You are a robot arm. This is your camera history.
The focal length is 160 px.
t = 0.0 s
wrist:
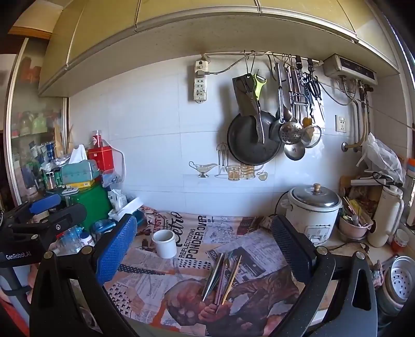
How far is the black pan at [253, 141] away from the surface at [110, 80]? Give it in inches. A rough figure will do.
about 34 in

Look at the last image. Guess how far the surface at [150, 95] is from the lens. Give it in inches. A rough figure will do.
about 28 in

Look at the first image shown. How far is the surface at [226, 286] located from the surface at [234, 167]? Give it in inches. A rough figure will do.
about 20 in

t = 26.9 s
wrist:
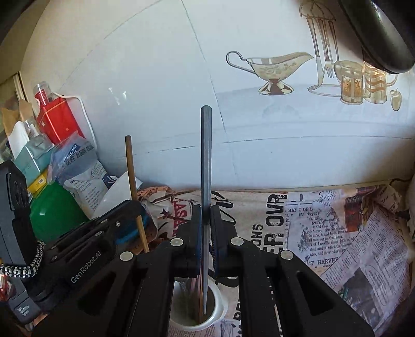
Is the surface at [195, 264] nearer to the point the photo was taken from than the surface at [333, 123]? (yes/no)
yes

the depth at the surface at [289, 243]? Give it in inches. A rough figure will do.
about 11 in

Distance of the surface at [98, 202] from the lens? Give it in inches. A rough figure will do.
about 12 in

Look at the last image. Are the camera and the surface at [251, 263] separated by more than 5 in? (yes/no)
no

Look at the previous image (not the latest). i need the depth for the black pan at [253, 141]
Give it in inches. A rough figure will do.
about 24 in

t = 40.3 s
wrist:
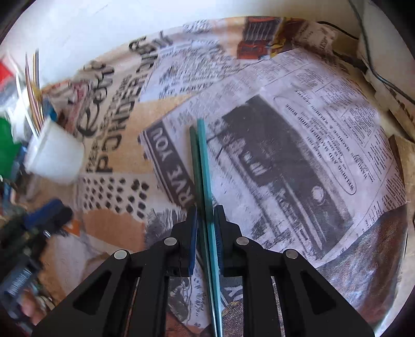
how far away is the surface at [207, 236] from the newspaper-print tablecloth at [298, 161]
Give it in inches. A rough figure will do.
about 4 in

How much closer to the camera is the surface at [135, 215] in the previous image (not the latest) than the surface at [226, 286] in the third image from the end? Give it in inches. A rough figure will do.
10 in

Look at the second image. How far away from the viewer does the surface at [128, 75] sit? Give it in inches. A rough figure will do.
about 10 in

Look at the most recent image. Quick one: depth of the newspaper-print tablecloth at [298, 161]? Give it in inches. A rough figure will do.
about 5 in

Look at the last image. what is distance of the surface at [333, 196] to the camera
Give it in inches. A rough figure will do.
about 4 in

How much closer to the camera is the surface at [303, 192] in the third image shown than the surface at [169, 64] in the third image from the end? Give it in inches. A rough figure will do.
21 in

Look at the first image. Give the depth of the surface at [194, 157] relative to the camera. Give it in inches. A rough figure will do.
about 29 in

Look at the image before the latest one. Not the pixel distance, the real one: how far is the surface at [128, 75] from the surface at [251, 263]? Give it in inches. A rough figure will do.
about 13 in

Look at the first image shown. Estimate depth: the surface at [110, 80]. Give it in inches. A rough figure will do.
about 28 in

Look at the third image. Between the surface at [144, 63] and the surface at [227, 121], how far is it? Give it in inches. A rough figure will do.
about 10 in

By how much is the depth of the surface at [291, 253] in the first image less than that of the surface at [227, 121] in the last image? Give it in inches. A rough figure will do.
3 in

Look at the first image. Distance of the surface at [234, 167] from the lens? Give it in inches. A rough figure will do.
about 29 in

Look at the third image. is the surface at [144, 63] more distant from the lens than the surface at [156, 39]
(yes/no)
yes

